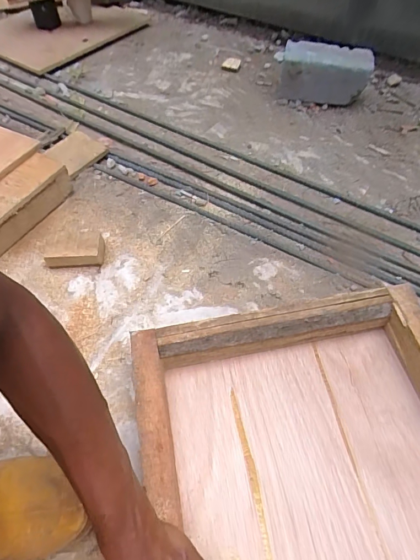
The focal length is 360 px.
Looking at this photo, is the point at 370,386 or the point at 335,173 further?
the point at 335,173

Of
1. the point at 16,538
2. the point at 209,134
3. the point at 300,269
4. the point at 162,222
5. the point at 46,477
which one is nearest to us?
the point at 16,538

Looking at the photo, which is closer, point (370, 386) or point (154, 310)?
point (370, 386)

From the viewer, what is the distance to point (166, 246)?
67.8 centimetres

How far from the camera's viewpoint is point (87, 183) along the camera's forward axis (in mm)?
781

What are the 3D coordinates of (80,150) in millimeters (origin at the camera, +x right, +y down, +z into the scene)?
(-288, -289, 809)

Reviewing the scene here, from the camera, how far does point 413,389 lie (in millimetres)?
509

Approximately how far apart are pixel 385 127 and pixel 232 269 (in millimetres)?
564

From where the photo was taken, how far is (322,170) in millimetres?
791

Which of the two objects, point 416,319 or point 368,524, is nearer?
point 368,524

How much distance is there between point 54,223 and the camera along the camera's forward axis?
0.722m

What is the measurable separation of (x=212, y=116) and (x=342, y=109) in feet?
1.074

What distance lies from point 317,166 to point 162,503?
2.287 feet

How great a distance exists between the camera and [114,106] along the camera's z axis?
3.178 ft

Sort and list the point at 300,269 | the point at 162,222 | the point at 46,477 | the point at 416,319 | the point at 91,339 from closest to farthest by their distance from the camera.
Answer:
the point at 46,477 < the point at 416,319 < the point at 91,339 < the point at 300,269 < the point at 162,222

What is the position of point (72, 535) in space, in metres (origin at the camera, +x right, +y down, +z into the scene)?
(-0.149, 0.276, 0.393)

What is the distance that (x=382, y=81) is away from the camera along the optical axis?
0.994 meters

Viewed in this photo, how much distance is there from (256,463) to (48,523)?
0.799 feet

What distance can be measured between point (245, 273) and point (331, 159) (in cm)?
37.4

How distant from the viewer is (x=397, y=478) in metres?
0.443

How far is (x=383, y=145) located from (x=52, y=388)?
0.854 meters

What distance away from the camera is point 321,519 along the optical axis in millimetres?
420

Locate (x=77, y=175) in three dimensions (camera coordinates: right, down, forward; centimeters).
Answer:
(-29.0, -22.9, 79.5)
